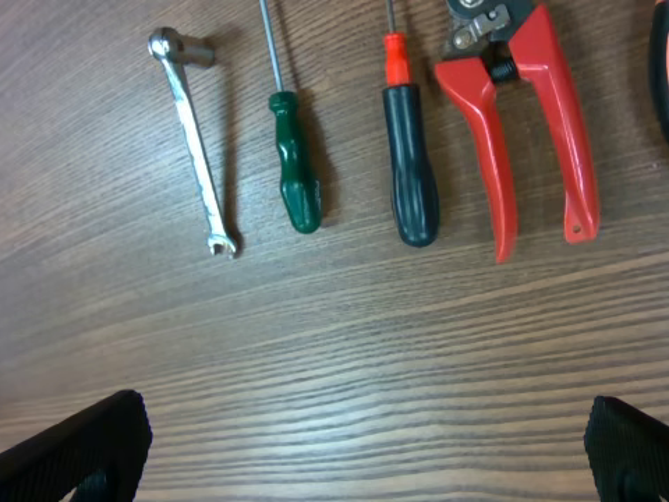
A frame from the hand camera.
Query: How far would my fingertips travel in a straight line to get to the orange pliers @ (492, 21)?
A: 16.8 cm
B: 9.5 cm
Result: A
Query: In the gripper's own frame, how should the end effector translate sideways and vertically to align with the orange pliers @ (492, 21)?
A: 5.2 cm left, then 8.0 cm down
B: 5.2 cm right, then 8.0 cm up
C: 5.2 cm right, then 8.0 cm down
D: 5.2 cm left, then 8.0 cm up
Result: B
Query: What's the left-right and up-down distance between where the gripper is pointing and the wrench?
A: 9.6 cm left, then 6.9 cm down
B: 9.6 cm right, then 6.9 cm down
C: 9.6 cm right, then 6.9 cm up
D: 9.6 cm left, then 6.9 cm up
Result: D
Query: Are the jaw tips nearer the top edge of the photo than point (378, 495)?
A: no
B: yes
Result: B
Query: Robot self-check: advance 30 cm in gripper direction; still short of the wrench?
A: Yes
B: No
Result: B
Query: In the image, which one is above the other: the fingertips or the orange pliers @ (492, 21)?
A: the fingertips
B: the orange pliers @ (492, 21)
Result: B
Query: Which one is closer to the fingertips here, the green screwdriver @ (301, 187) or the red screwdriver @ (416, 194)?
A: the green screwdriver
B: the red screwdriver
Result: B
